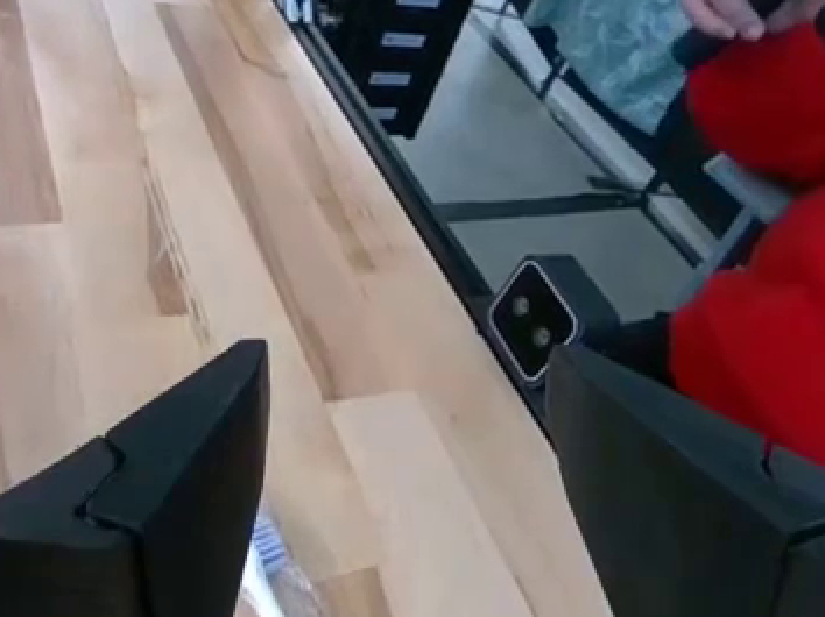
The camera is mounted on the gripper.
Question: With 2.2 inches more along my pointing direction, would I still be short of the toothbrush?
Answer: Yes.

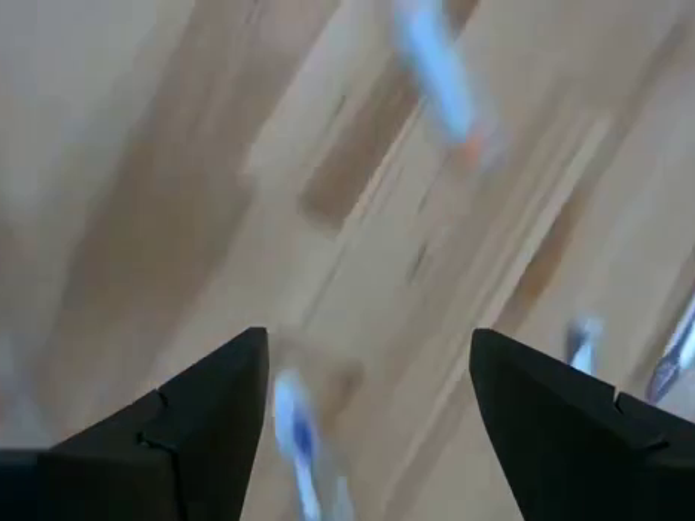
Question: With 5 inches more along my pointing direction, would I still be short of the plastic-wrapped toothbrush at (320, 483)?
Answer: No.

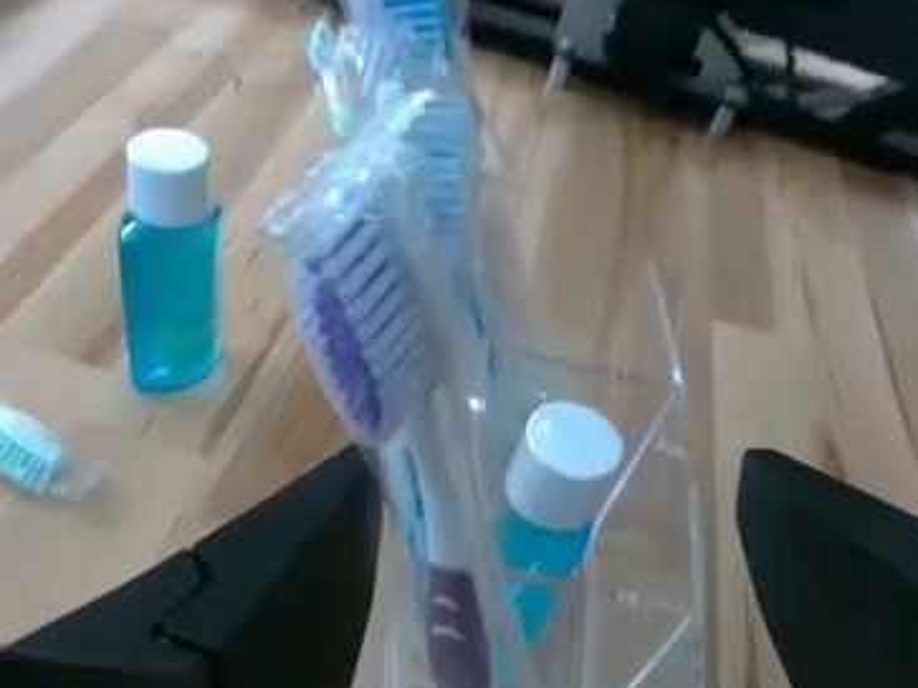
Question: With 10 inches more along my pointing direction, would I still be short of the teal bottle at (173, 213)?
Answer: No.

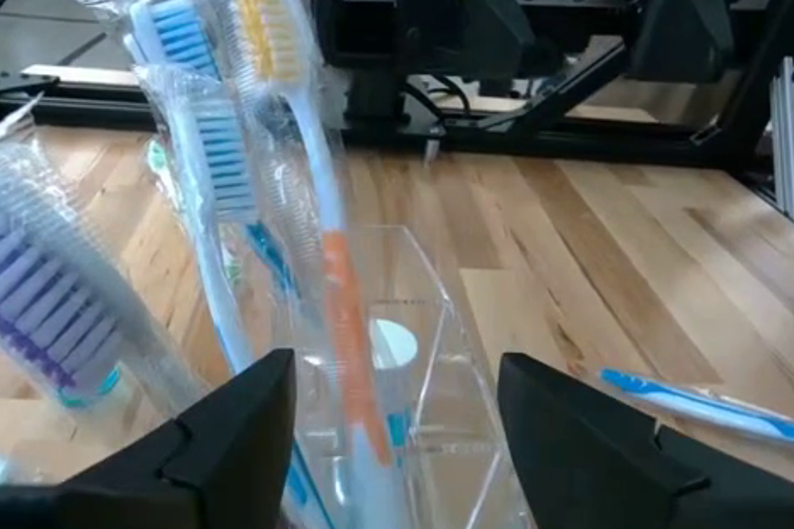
Question: With 3 inches more along my pointing direction, would I still be short of the toothbrush at (728, 414)?
Answer: Yes.

